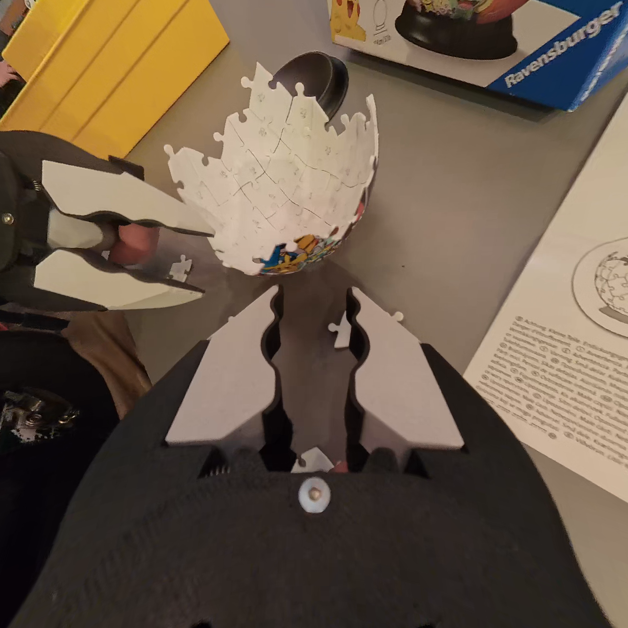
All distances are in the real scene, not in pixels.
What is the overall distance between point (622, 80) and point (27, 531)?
441 mm

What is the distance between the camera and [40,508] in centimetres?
18.3

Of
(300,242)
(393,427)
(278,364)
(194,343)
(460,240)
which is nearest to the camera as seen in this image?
(393,427)

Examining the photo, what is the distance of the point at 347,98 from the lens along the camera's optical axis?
0.218 metres

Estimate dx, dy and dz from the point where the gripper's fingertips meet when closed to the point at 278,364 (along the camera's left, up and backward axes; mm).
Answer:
(26, -51, -37)

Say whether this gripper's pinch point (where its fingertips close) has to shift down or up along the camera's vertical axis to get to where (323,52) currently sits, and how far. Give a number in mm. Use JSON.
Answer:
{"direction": "up", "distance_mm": 227}

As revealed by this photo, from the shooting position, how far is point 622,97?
0.138 m

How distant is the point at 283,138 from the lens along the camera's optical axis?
0.185 meters

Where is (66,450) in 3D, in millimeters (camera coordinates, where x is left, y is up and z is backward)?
(200, -111, -213)

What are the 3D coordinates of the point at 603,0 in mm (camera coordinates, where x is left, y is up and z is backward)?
(-116, 125, -105)

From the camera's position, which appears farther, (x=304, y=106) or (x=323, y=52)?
(x=323, y=52)

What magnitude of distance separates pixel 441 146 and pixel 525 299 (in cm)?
11.3

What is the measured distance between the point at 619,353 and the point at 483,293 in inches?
2.27

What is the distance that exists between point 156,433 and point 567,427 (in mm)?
164

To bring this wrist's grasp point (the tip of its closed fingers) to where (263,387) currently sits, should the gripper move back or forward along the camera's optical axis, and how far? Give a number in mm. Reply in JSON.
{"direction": "back", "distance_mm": 77}

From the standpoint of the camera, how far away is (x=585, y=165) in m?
0.137

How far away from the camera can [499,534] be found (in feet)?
0.148

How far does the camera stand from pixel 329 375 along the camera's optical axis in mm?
172

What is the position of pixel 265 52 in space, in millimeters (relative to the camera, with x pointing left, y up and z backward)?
(52, 280, -282)

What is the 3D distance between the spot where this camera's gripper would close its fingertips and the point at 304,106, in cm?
12.6

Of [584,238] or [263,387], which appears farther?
[584,238]

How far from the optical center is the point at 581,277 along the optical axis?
12.7 cm

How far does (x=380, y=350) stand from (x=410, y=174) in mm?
146

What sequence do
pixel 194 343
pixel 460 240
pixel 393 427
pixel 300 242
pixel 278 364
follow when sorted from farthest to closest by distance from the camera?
pixel 194 343, pixel 278 364, pixel 460 240, pixel 300 242, pixel 393 427

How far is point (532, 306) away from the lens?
0.133 meters

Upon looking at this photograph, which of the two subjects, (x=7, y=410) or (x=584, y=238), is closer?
(x=584, y=238)

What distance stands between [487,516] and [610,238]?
0.154 meters
